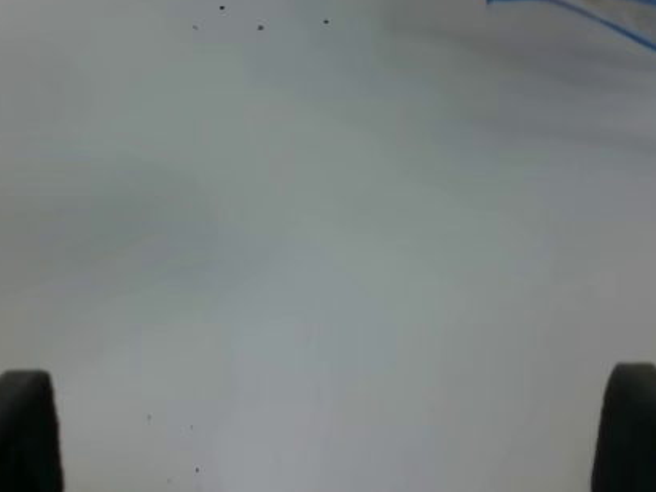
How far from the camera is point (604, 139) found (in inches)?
14.92

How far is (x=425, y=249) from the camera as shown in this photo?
0.358 m

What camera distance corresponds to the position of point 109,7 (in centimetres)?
38.5

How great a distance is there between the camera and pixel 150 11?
1.263 feet

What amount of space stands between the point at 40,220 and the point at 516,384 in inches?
7.12

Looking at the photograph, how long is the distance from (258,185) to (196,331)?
0.202 ft

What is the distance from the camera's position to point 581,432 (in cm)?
33.0

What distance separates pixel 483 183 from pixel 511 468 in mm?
107

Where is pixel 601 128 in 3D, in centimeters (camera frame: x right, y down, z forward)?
(10.7, -4.6, 38.0)

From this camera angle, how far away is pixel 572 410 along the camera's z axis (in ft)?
1.093

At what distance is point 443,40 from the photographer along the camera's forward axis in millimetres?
388

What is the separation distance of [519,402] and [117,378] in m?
0.137

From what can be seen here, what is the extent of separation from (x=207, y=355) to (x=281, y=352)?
0.025 meters

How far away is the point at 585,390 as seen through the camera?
13.25 inches

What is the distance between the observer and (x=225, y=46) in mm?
382

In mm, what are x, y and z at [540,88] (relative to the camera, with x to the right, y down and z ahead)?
(84, -63, 384)

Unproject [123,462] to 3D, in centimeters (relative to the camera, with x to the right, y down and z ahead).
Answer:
(-6.7, 7.0, 31.8)
